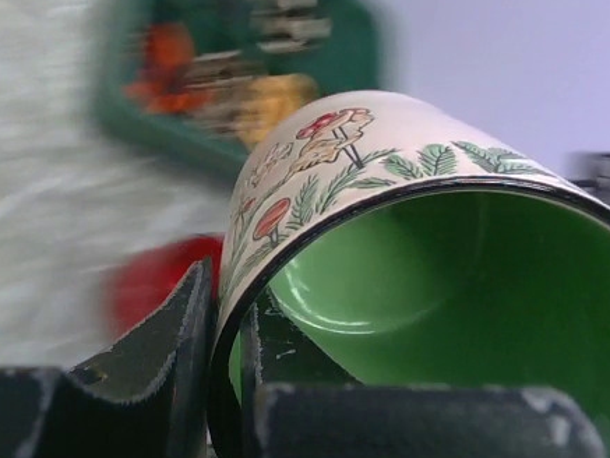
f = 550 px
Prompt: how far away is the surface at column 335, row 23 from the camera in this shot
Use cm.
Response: Maybe 58.6 centimetres.

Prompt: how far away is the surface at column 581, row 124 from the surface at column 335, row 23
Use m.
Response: I get 0.411 metres.

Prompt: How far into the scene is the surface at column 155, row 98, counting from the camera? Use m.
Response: Looks like 0.405 metres.

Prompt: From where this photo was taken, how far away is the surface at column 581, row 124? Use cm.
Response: Maybe 78.9 centimetres.

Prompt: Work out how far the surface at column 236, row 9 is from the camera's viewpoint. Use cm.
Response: About 47.2 centimetres.

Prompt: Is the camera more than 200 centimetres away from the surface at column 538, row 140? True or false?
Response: False

